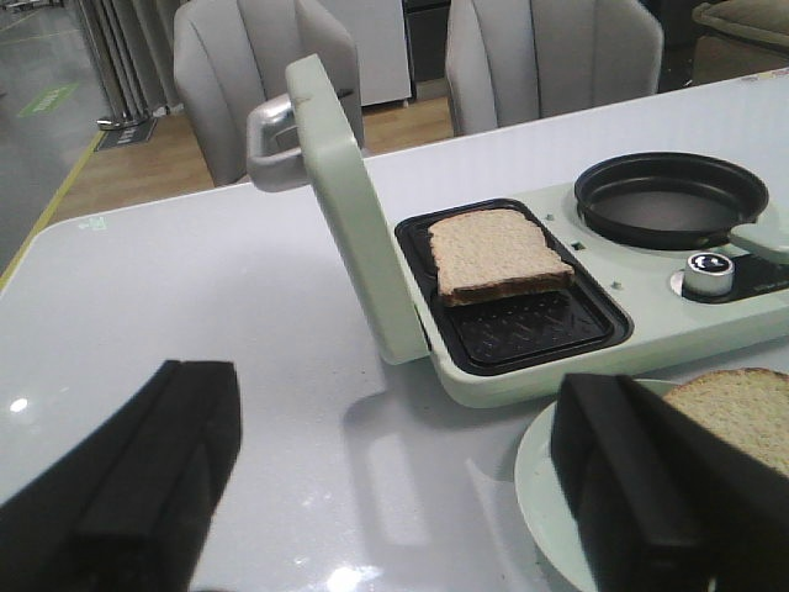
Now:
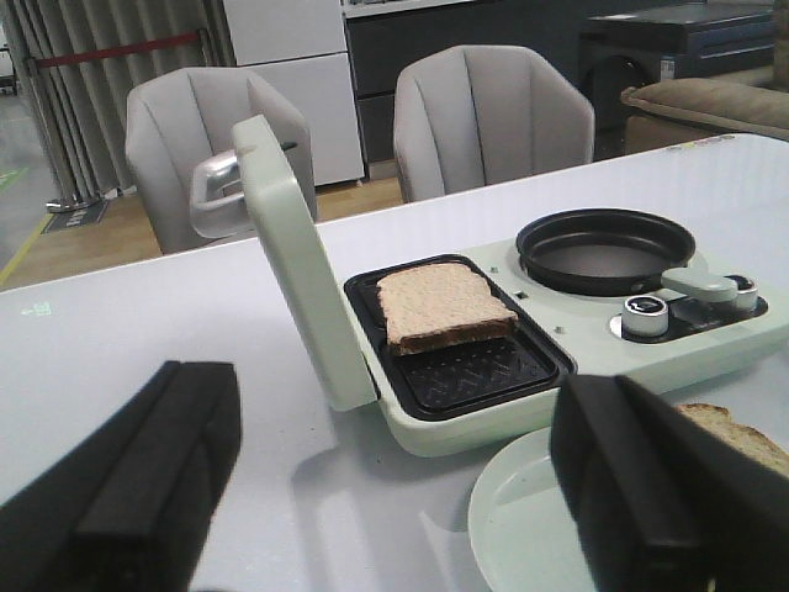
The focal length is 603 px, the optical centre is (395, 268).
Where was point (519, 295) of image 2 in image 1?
[575, 246]
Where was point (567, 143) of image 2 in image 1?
[631, 70]
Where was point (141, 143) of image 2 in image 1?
[189, 65]
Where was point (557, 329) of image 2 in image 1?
[614, 285]
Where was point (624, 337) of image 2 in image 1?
[684, 295]
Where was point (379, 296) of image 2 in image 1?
[430, 243]
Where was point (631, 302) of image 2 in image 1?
[695, 260]
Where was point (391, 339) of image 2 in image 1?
[442, 290]
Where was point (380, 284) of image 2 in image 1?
[431, 230]
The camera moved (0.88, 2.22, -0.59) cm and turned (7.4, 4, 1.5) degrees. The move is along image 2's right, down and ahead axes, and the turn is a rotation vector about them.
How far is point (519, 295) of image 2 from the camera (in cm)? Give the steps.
Same point in image 1: (575, 246)
Lens distortion: small
With the camera's turn undone = (575, 246) rotated by (-7.4, -4, -1.5) degrees = (531, 320)
Shift in y = 320 - 295 = 25 px
Pixels from centre = 320 - 268 = 52 px
Depth = (focal length · move down - pixels from centre · move ahead) / shift = (603 · 2.22 - 52 · (-0.59)) / 25 = (1338.66 - (-30.68)) / 25 = 1369.34 / 25 = 54.8 cm
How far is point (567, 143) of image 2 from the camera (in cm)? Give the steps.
Same point in image 1: (631, 70)
Lens distortion: small
With the camera's turn undone = (631, 70) rotated by (-7.4, -4, -1.5) degrees = (573, 152)
Shift in y = 152 - 143 = 9 px, too small to triangulate
Depth ≈ 141.0 cm
